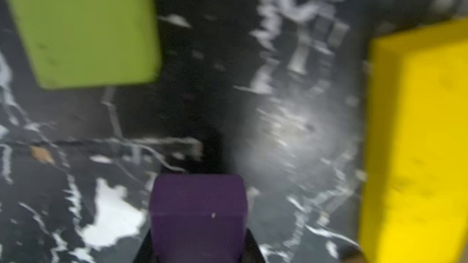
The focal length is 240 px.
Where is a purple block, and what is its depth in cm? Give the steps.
Location: (197, 204)
Opposite edges: (153, 244), (243, 244)
Apparent size = 243 - 153 = 90 px
True size ≈ 2.9 cm
Depth = focal length · true size / apparent size = 240 · 2.9 / 90 = 7.7 cm
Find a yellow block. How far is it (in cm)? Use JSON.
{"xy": [451, 71], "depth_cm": 6.1}
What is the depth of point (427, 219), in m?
0.09
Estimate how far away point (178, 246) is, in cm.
7.7
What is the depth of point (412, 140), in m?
0.07
